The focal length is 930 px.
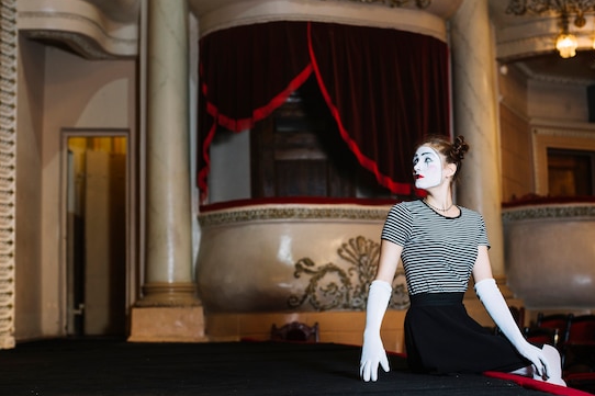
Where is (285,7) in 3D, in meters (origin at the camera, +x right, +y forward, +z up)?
(-0.10, 8.05, 1.65)

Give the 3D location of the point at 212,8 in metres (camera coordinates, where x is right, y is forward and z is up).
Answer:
(-0.76, 8.36, 1.70)

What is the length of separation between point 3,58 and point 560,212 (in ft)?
16.7

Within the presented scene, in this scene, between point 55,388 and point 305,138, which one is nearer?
point 55,388

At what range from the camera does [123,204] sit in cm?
1045

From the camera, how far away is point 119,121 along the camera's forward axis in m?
9.15

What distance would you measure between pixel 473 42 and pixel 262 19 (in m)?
2.06

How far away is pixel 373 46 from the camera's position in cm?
817

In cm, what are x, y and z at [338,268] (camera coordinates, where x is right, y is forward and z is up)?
(34, 779, -59)

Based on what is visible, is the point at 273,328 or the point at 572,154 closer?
the point at 273,328

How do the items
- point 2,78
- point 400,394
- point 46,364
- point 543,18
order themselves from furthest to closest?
point 543,18, point 2,78, point 46,364, point 400,394

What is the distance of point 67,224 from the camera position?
31.7 feet

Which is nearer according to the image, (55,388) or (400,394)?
(400,394)

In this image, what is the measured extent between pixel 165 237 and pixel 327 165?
5.66ft

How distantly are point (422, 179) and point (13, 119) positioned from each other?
5.01 m

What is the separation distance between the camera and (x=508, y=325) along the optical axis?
3413 millimetres

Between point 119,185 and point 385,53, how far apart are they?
379 cm

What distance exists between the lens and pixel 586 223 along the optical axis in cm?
854

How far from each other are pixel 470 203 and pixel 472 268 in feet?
16.8

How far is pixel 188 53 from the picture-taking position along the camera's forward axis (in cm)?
851

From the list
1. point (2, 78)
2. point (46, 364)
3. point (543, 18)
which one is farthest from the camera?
point (543, 18)

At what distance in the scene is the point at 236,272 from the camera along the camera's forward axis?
7.89 meters

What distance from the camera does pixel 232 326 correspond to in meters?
7.93
